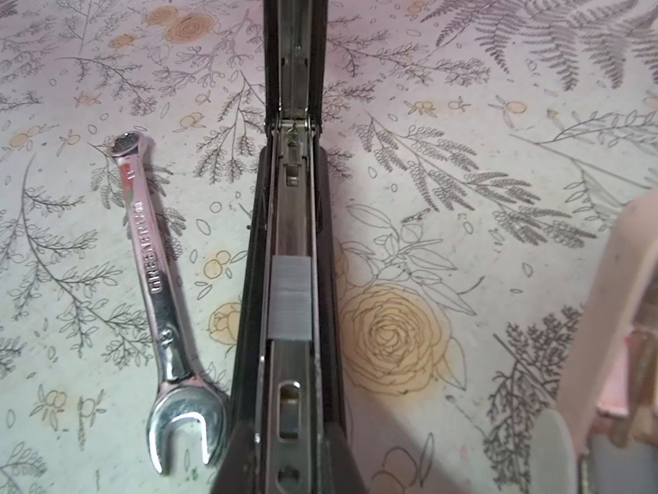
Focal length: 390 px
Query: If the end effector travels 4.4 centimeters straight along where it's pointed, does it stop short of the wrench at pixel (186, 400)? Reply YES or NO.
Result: NO.
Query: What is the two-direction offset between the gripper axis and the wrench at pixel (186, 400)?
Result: Left by 3.3 centimeters, down by 2.1 centimeters.
